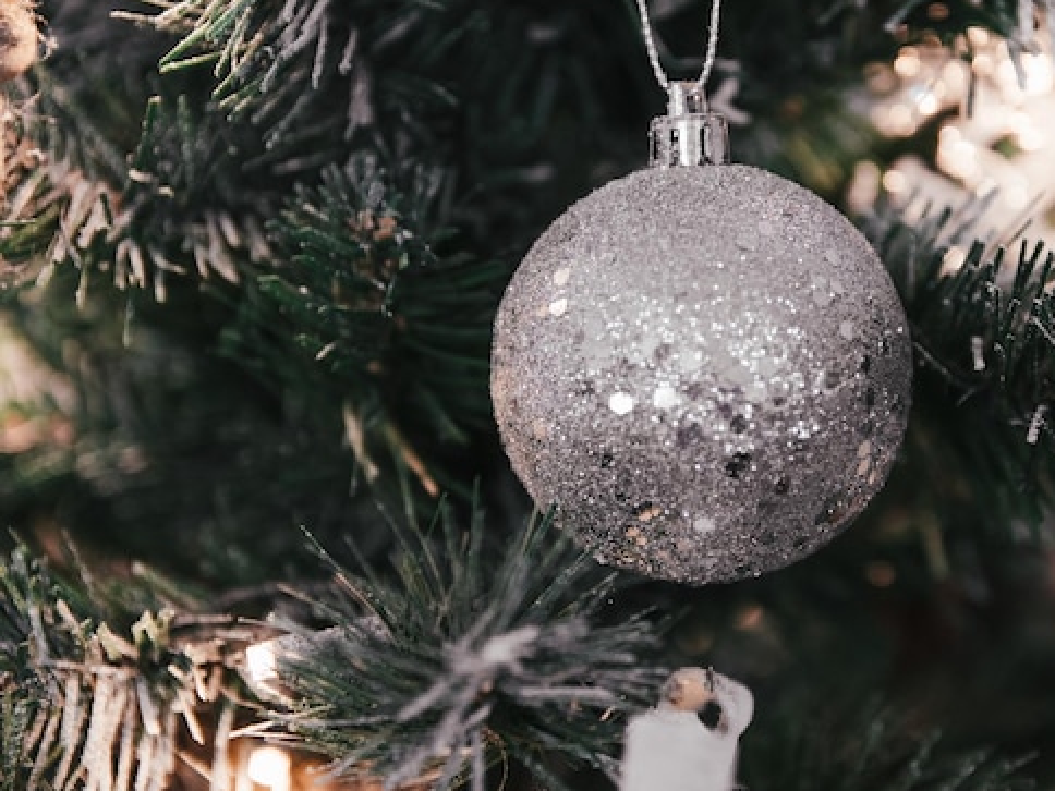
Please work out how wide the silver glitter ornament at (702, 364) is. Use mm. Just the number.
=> 58
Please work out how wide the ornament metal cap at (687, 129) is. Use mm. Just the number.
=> 12
